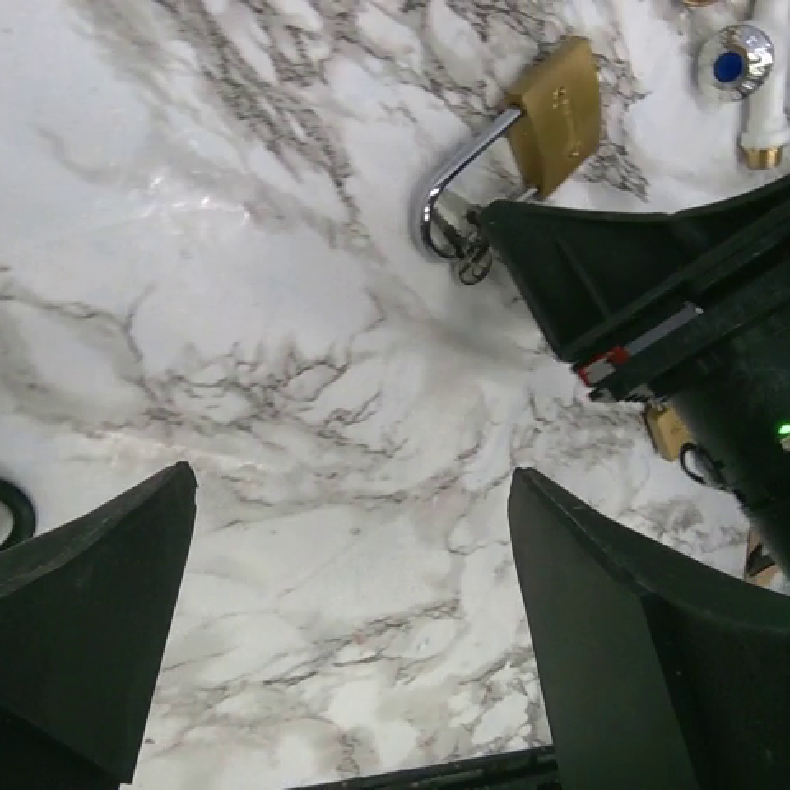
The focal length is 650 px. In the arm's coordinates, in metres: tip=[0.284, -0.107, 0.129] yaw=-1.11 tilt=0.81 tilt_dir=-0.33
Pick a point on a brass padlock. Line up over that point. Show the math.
Brass padlock: at (548, 119)
Going straight down, the gripper lands at: (174, 370)
Error right in the picture ≈ 0.172 m
Error up in the picture ≈ 0.091 m
Picture right, in the arm's axes = (cos(yaw), sin(yaw)) = (cos(-1.11), sin(-1.11)) = (0.445, -0.896)
Picture up, in the arm's axes = (-sin(yaw), cos(yaw)) = (0.896, 0.445)
Move = error right * picture right + error up * picture up = 0.172 * (0.445, -0.896) + 0.091 * (0.896, 0.445) = (0.158, -0.114) m
Goal = tip + move = (0.284, -0.107) + (0.158, -0.114) = (0.442, -0.221) m
Distance to move = sqrt(0.158^2 + (-0.114)^2) = 0.195 m
Lined up before moving (within 0.02 m)? 0.195 >= 0.02, so no
